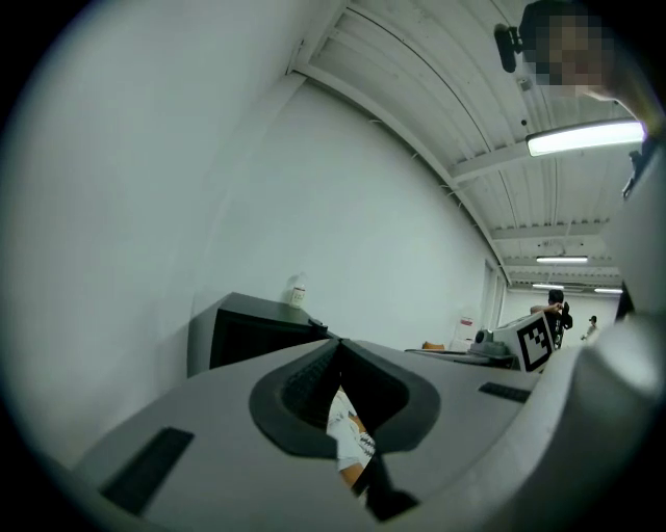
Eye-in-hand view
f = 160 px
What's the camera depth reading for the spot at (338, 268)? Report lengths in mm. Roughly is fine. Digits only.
1011
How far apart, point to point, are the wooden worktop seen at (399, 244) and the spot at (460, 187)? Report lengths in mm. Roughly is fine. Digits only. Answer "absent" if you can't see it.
absent
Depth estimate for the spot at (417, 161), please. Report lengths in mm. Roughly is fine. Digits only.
1459
